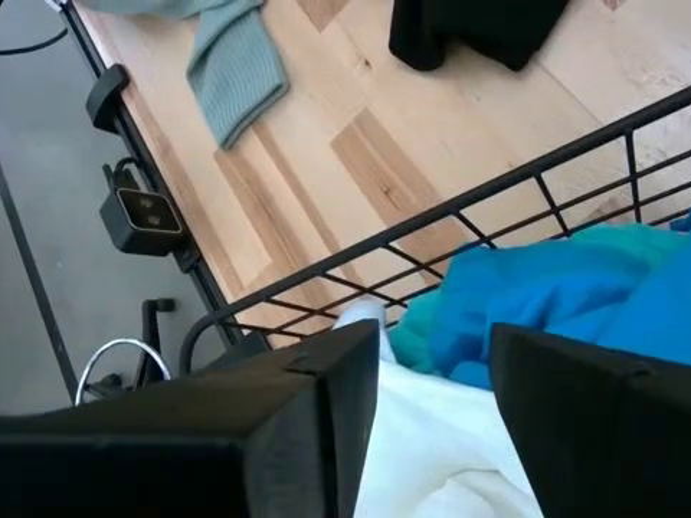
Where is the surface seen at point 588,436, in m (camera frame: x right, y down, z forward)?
(0.036, 0.026, 0.065)

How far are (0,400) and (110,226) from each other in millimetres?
2481

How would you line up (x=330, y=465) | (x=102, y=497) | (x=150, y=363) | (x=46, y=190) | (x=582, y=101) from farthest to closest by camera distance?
1. (x=46, y=190)
2. (x=150, y=363)
3. (x=582, y=101)
4. (x=330, y=465)
5. (x=102, y=497)

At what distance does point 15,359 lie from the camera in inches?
89.29

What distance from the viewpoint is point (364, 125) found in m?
0.323

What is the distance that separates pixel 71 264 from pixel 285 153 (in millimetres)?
2078

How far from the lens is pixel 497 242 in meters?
0.265

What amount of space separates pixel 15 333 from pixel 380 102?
253.7 cm

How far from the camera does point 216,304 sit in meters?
0.386

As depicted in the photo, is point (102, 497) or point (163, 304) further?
point (163, 304)

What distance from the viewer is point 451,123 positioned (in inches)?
11.38

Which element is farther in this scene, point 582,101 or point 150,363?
point 150,363

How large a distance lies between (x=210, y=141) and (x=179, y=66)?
0.282ft

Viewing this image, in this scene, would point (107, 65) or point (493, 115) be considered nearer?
point (493, 115)

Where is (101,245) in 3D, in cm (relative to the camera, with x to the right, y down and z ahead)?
(-99.1, -5.5, 200.4)

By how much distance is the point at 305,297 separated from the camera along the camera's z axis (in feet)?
1.112

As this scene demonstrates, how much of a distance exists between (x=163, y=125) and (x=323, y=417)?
0.431m

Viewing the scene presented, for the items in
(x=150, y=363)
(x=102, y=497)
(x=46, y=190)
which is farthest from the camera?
(x=46, y=190)

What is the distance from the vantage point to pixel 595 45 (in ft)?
0.808

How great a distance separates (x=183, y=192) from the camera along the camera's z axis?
41.5cm

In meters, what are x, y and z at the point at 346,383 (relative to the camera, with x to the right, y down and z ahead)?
(0.000, 0.019, 0.073)

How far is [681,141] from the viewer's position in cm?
22.0

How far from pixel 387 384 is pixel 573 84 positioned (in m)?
0.206
